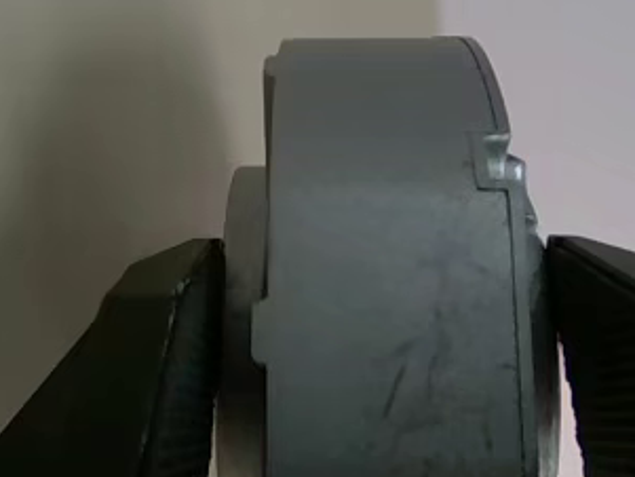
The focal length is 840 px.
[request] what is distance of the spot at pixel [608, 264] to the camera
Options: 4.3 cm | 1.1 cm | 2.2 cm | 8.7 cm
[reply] 8.7 cm
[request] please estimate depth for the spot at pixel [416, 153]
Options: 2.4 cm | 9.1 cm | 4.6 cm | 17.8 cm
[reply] 9.1 cm
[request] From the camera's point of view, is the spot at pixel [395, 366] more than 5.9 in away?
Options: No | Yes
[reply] No
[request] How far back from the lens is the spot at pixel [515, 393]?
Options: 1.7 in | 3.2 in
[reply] 3.2 in
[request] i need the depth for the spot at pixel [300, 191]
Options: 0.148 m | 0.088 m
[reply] 0.088 m
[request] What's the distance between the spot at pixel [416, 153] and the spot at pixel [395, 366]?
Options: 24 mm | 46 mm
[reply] 24 mm
